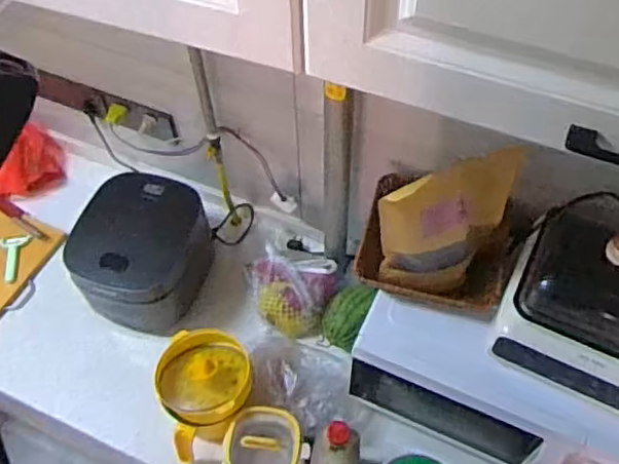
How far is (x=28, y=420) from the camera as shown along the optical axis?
1.919 meters

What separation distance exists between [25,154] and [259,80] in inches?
30.99

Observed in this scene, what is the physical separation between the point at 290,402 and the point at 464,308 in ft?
1.224

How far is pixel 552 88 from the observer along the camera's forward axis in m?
0.520

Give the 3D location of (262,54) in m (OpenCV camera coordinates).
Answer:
(-0.046, -0.174, 0.618)

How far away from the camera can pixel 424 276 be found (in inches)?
40.64

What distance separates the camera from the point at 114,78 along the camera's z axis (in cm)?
172.3

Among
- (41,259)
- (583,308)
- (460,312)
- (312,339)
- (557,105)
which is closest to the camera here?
(557,105)

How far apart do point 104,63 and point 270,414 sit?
3.490 ft

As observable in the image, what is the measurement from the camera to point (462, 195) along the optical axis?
2.935ft

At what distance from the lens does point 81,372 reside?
1.405m

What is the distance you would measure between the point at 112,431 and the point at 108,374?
0.129 metres

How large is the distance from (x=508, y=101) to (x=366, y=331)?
592 mm

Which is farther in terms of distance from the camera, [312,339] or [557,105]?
[312,339]

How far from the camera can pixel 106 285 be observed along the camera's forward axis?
1.294 metres

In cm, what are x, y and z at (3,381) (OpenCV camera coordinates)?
(-67.0, 32.8, 138.2)

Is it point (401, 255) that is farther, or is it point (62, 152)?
point (62, 152)

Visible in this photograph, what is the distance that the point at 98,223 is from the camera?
132.2cm

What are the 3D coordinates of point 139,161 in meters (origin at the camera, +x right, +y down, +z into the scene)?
(-0.429, -0.178, 1.593)

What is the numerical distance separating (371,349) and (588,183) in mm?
440

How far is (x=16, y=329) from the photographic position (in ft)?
4.690

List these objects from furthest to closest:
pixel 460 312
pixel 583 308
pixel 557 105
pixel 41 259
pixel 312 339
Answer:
pixel 41 259
pixel 312 339
pixel 460 312
pixel 583 308
pixel 557 105

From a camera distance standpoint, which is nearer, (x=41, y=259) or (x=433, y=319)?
(x=433, y=319)
